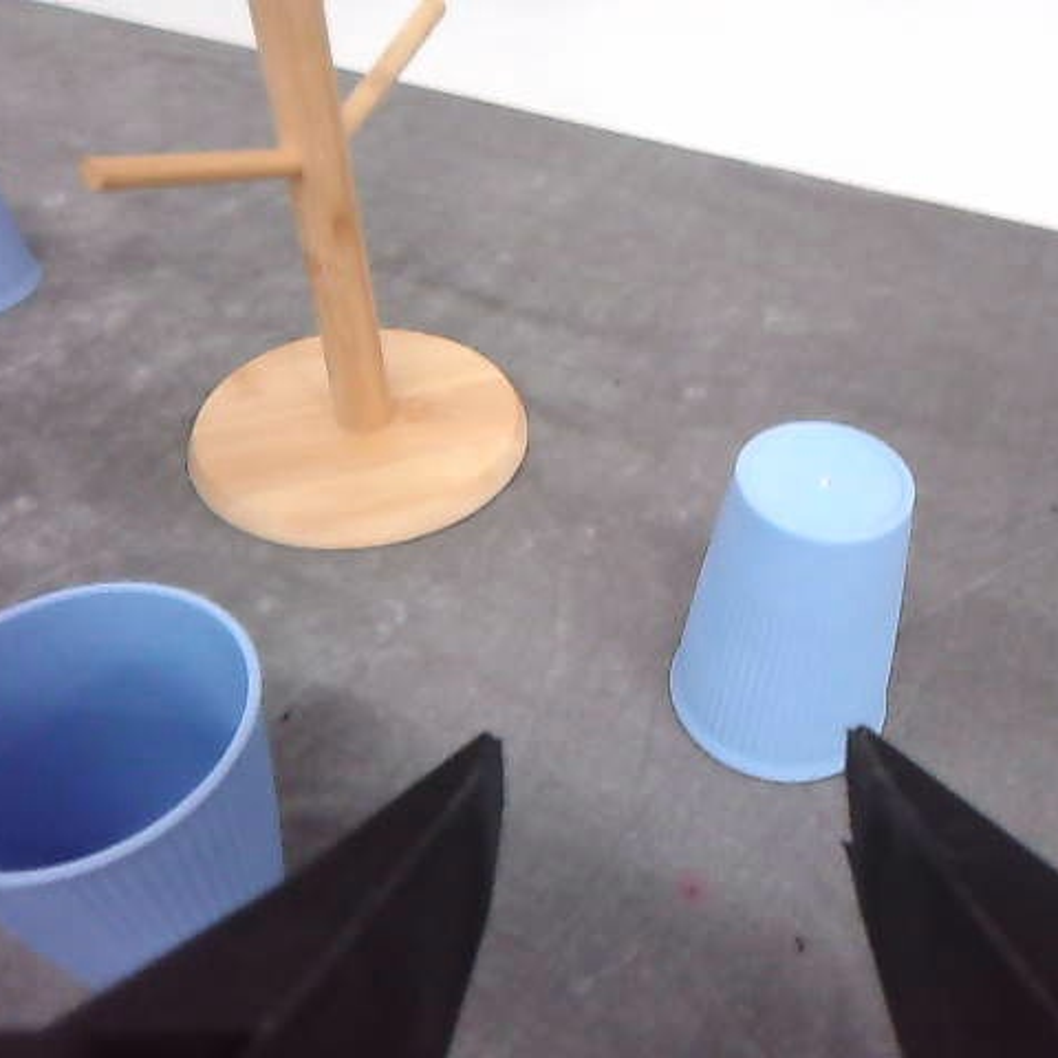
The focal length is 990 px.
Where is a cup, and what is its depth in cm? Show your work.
Pixel: (783, 655)
Edges: (766, 779), (816, 421)
Size in pixels = sqrt((816 - 766)^2 + (779 - 421)^2) = 361 px
Actual size ≈ 12.7 cm
Depth = focal length * actual size / size in pixels = 990 * 12.7 / 361 = 34.8 cm
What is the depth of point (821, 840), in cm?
34.0
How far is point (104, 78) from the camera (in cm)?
74.7
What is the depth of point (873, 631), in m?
0.322
